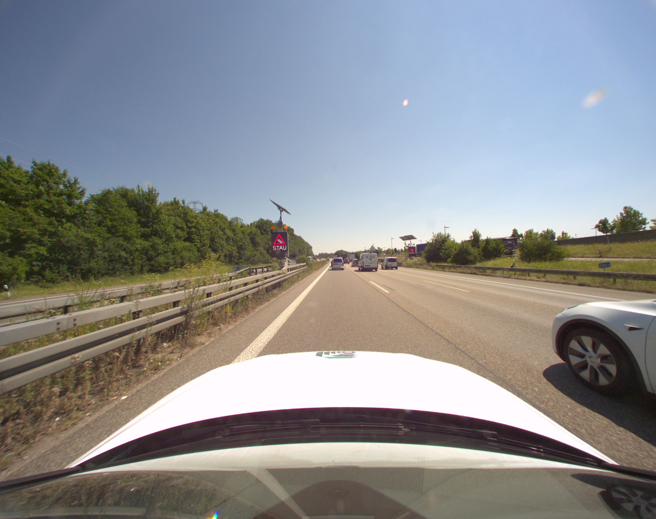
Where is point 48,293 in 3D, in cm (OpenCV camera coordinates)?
(-2232, 275, 1929)

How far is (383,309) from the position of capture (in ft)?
24.8

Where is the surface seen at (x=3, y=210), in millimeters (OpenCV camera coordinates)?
(-28535, -4051, 21307)

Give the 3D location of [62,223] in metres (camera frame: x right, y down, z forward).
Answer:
(-26.95, -3.44, 24.53)

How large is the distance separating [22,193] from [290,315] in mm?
33188

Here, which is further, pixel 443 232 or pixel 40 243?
pixel 443 232

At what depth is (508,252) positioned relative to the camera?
3779 centimetres

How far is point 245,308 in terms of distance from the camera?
24.6ft

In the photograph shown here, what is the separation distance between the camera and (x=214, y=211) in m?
68.0

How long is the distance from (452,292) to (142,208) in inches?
1693

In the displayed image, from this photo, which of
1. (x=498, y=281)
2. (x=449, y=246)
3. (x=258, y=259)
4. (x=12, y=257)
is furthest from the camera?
(x=258, y=259)

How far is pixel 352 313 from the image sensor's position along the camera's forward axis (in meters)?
7.06

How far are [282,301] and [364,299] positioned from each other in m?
3.19

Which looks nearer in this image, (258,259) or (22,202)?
(22,202)

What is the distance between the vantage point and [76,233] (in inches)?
1007

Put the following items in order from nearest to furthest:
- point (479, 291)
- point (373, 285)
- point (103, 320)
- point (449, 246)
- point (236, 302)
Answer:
point (103, 320)
point (236, 302)
point (479, 291)
point (373, 285)
point (449, 246)

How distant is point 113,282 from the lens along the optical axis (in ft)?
92.6

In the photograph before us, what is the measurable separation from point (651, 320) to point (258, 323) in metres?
6.26

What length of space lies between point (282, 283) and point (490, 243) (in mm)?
28872

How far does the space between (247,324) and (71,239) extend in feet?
96.4

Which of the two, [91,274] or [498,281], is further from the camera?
[91,274]

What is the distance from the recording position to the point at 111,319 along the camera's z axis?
3.55 meters

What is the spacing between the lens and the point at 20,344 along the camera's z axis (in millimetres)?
2524
